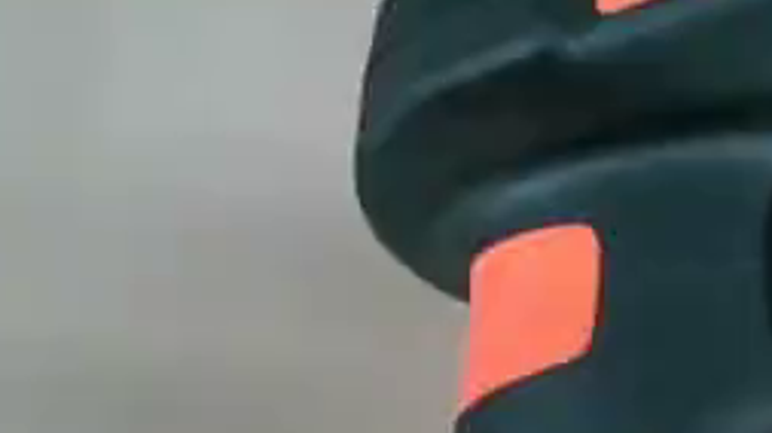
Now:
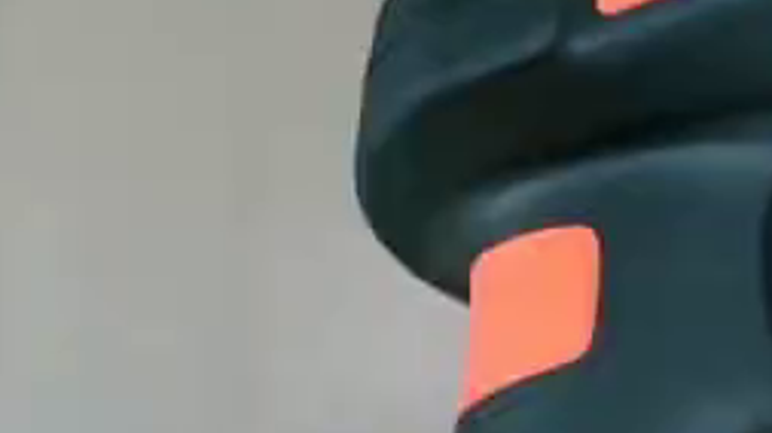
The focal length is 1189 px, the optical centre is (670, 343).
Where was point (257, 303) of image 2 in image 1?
[78, 9]
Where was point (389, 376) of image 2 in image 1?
[237, 132]
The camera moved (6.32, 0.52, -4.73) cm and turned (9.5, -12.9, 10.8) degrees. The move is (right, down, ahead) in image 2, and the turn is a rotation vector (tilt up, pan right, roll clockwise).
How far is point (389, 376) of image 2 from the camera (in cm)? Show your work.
In image 1: (237, 132)
Lens distortion: small
Corrected for the turn = (237, 132) rotated by (-9.5, 12.9, -10.8) degrees = (512, 392)
Parallax in x = 512 - 389 = 123 px
Pixels from centre = 512 - 670 = -158 px
Depth = (focal length · move right - pixels from centre · move ahead) / parallax = (1189 · 6.32 - (-158) · (-4.73)) / 123 = (7514.48 - 747.34) / 123 = 6767.14 / 123 = 55.0 cm
